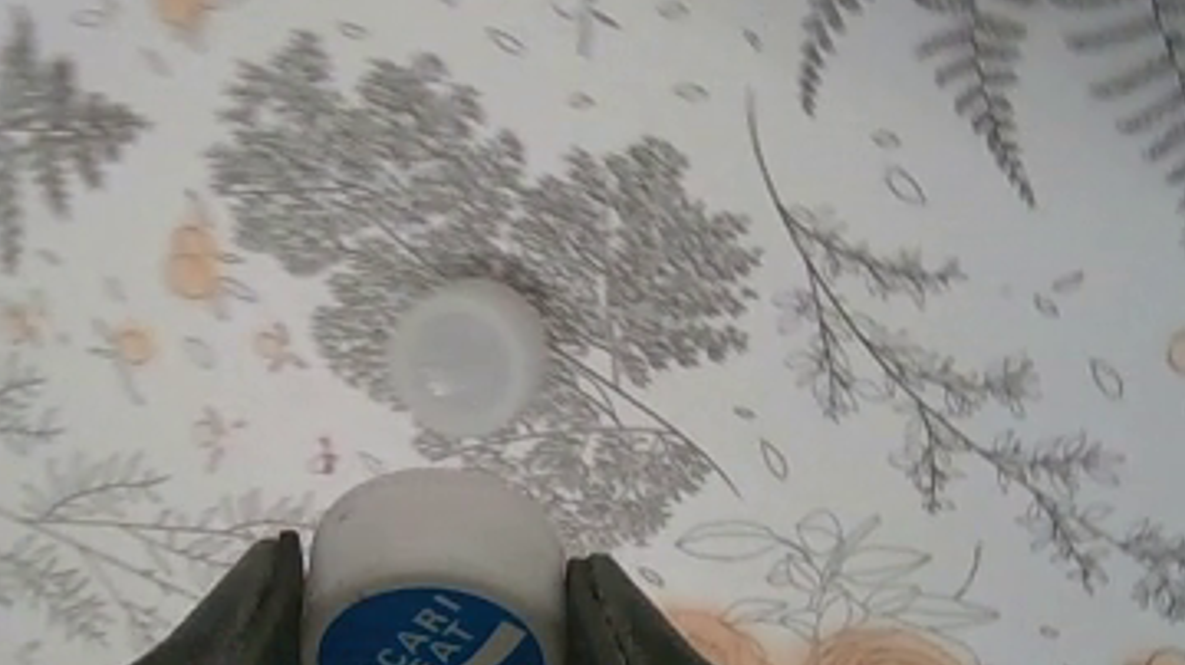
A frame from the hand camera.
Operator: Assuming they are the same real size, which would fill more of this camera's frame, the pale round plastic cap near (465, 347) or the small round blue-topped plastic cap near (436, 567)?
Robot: the small round blue-topped plastic cap
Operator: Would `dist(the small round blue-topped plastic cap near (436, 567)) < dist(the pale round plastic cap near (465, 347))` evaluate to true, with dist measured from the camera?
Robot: yes
